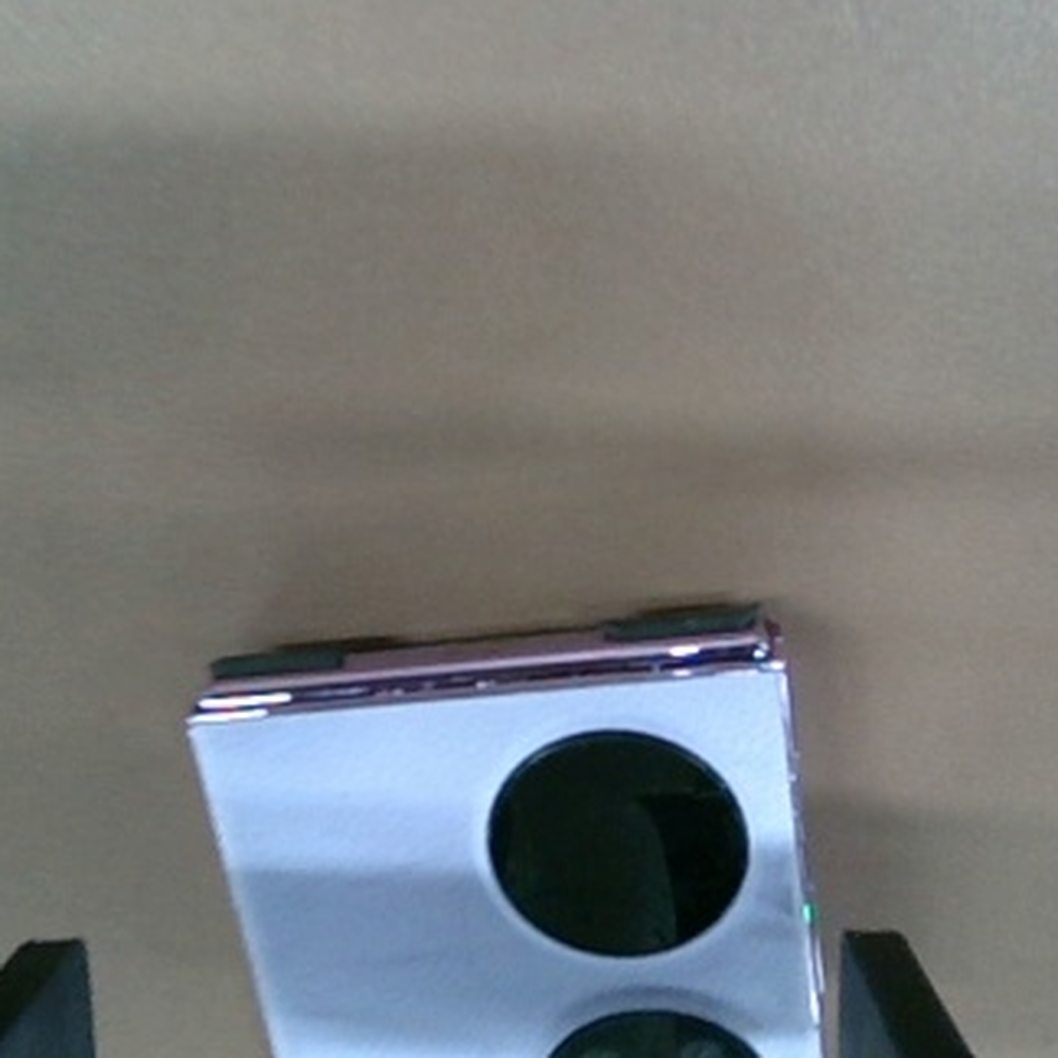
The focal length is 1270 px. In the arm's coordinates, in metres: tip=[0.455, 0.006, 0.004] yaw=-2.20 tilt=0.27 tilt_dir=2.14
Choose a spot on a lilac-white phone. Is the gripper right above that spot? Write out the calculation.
Lilac-white phone: at (442, 925)
Where the gripper would land: (472, 959)
Offset right in the image ≈ -0.004 m
Offset up in the image ≈ 0.004 m
Image right, in the arm's axes = (cos(yaw), sin(yaw)) = (cos(-2.20), sin(-2.20)) = (-0.589, -0.808)
Image up, in the arm's axes = (-sin(yaw), cos(yaw)) = (0.808, -0.589)
Move = offset right * image right + offset up * image up = -0.004 * (-0.589, -0.808) + 0.004 * (0.808, -0.589) = (0.006, 0.001) m
New position = tip + move = (0.455, 0.006) + (0.006, 0.001) = (0.461, 0.007) m
Length of the move = sqrt(0.006^2 + 0.001^2) = 0.006 m
Lined up (within 0.02 m)? 0.006 < 0.02, so yes
